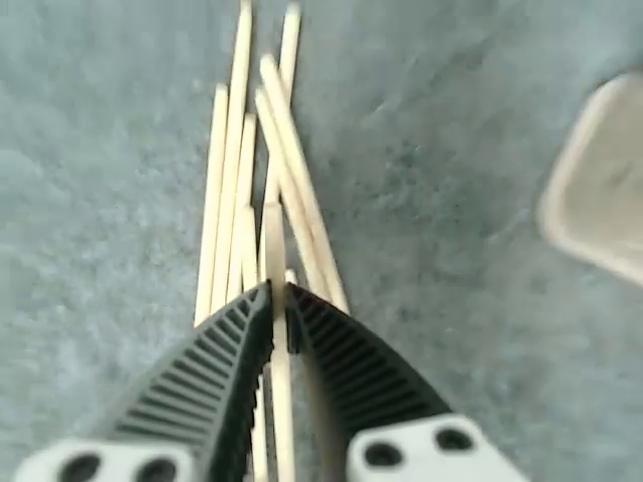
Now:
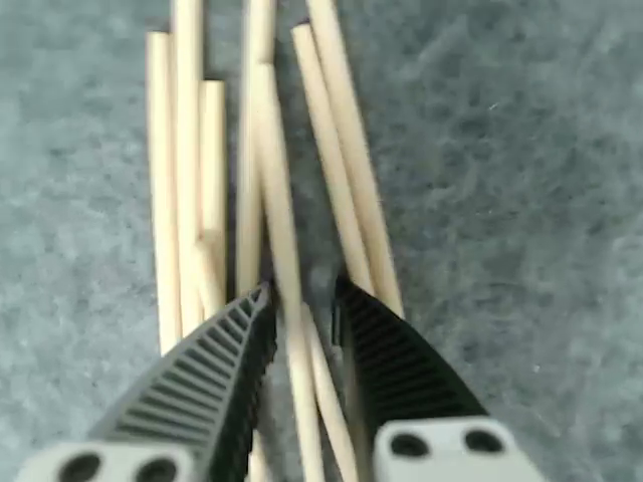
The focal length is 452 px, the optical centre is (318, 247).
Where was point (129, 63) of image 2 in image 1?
[200, 107]
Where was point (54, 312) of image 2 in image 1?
[122, 263]
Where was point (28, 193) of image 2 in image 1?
[121, 180]
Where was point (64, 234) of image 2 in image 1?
[140, 209]
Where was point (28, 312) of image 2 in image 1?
[103, 262]
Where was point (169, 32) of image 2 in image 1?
[227, 92]
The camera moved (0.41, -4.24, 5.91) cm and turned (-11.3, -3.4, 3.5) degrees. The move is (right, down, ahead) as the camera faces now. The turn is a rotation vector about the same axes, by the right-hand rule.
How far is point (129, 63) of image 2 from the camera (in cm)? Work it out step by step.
Same point in image 1: (200, 107)
Lens distortion: small
Corrected for the turn = (200, 107) rotated by (11.3, 3.4, -3.5) degrees = (208, 12)
Parallax in x = 208 - 129 = 79 px
Pixels from centre = 208 - 318 = -110 px
Depth = (focal length * move right - pixels from centre * move ahead) / parallax = (452 * 0.41 - (-110) * 5.91) / 79 = (185.32 - (-650.1)) / 79 = 835.42 / 79 = 10.6 cm
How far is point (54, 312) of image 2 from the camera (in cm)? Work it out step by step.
Same point in image 1: (122, 263)
Lens distortion: small
Corrected for the turn = (122, 263) rotated by (11.3, 3.4, -3.5) degrees = (150, 185)
Parallax in y = 185 - 312 = -127 px
Pixels from centre = 185 - 247 = -62 px
Depth = (focal length * move down - pixels from centre * move ahead) / parallax = (452 * (-4.24) - (-62) * 5.91) / (-127) = (-1916.48 - (-366.42)) / (-127) = -1550.06 / (-127) = 12.2 cm
